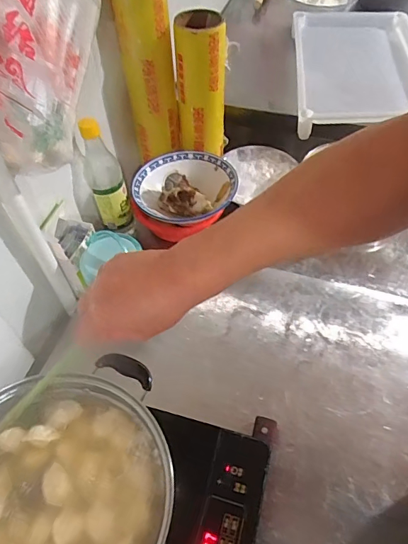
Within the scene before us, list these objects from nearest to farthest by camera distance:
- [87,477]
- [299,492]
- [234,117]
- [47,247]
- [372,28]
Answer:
[87,477] < [299,492] < [47,247] < [234,117] < [372,28]

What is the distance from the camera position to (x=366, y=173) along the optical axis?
0.312 metres

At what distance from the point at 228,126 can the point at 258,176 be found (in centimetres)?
18.8

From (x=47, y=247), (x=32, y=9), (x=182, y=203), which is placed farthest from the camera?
(x=182, y=203)

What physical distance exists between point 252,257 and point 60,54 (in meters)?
0.333

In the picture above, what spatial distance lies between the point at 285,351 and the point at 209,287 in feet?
1.163

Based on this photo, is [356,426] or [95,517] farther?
[356,426]

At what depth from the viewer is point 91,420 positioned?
51.8 centimetres

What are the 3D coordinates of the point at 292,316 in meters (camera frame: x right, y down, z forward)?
(0.151, 0.075, 0.709)

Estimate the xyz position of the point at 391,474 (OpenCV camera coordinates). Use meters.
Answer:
(0.253, 0.273, 0.565)

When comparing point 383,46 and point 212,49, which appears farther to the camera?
point 383,46

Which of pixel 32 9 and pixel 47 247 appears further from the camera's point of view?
pixel 47 247

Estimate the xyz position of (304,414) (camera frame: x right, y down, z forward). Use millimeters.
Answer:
(147, 209, 614)

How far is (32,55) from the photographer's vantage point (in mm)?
412

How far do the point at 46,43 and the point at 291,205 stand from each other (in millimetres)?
332

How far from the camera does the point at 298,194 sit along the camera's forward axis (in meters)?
0.327

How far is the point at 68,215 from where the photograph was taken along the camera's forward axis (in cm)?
68.3

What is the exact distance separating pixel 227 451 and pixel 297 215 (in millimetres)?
338

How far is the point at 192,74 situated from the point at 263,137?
323mm

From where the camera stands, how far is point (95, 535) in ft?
1.455

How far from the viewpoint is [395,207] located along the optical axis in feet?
1.088

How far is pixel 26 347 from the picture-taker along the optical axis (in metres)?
0.673

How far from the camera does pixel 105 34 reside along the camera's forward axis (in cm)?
67.5
